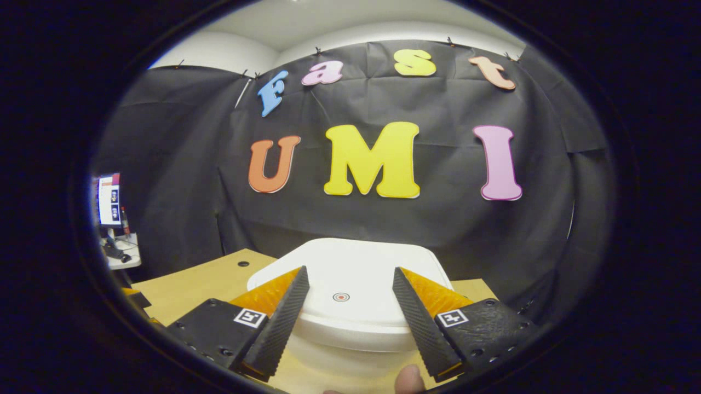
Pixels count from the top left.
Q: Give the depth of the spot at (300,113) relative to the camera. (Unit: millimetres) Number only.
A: 668
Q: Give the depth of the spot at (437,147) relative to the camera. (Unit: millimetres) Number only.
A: 501
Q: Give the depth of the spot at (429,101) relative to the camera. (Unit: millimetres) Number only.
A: 495
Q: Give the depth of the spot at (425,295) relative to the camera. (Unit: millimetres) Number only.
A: 94
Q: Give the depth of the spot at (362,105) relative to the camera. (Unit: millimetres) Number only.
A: 575
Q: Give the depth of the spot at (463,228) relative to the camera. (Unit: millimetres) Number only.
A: 481
